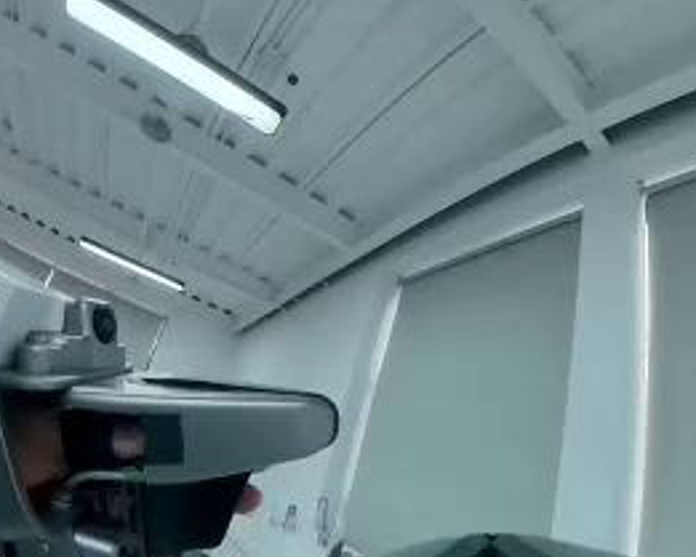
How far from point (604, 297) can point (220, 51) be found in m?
2.092

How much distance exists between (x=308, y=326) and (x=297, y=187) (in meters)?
1.218

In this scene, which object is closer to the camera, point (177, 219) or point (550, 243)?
point (550, 243)

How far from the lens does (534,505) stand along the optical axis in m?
1.170

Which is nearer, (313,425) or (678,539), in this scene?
(313,425)

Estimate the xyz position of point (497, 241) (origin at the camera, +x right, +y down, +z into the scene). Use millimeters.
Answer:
(760, -209, 2010)

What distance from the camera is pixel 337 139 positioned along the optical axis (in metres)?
2.282

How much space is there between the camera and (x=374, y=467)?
81.53 inches

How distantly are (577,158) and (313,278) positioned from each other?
236.8 cm

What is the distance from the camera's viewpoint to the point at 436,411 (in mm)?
1860

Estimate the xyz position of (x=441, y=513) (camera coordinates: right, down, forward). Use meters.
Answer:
(0.346, 1.006, 1.533)

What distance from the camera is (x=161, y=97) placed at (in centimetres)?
241.0

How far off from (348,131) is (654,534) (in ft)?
7.383

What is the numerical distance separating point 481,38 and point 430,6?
236 mm

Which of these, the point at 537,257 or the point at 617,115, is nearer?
the point at 617,115

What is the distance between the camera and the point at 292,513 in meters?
2.245

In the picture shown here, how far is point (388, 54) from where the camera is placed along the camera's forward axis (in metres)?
1.715

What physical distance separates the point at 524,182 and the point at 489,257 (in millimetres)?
442

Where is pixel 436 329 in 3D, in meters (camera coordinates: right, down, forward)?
(0.468, 0.275, 2.162)

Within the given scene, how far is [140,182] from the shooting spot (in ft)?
10.829

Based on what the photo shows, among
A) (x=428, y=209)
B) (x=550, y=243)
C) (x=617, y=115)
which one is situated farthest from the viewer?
(x=428, y=209)

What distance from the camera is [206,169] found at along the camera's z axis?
257.3 centimetres

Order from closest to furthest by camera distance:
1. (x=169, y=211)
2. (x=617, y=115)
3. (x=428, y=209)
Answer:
(x=617, y=115) → (x=428, y=209) → (x=169, y=211)
